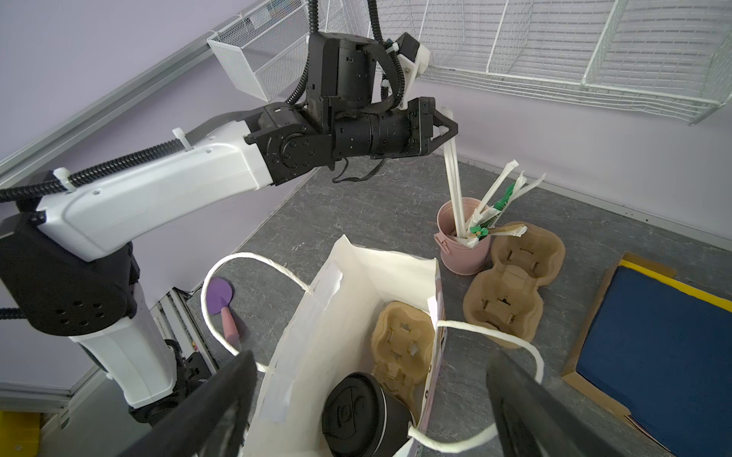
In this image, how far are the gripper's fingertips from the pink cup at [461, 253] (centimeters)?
The distance from the fingertips to the pink cup at [461, 253] is 39.8 cm.
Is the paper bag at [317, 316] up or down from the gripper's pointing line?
To aim directly at the paper bag at [317, 316], the end effector must shift, in its own frame, down.
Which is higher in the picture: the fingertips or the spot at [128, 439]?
In the picture, the fingertips appear higher than the spot at [128, 439].
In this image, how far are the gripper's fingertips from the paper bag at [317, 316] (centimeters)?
The distance from the fingertips to the paper bag at [317, 316] is 21.3 cm.
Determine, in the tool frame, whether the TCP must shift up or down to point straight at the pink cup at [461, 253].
In the gripper frame, pointing straight at the pink cup at [461, 253] requires the gripper to move down.
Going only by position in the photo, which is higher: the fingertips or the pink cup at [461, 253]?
In the photo, the pink cup at [461, 253] appears higher than the fingertips.
